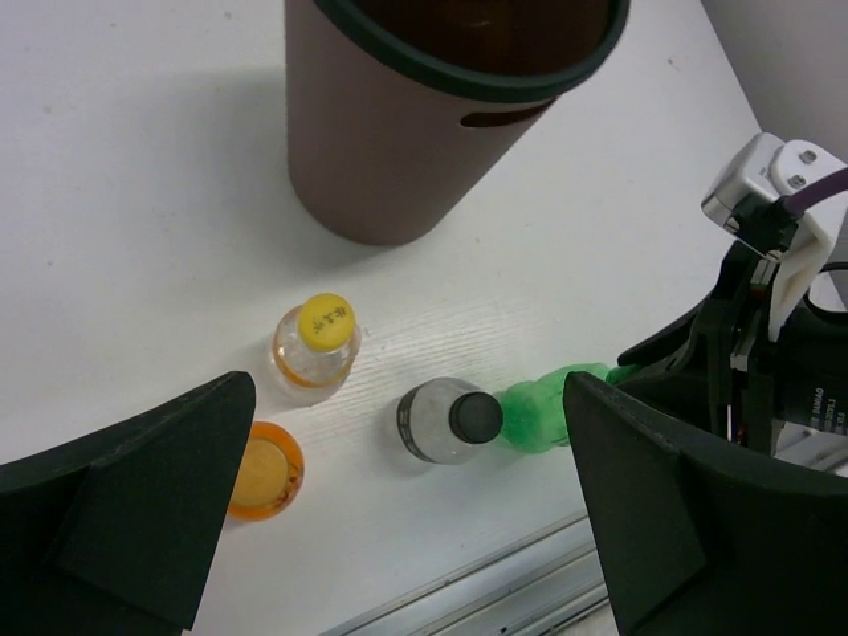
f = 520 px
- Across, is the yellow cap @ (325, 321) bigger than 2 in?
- No.
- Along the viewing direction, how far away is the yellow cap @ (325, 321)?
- ~11 in.
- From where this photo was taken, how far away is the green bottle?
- ~15 in.
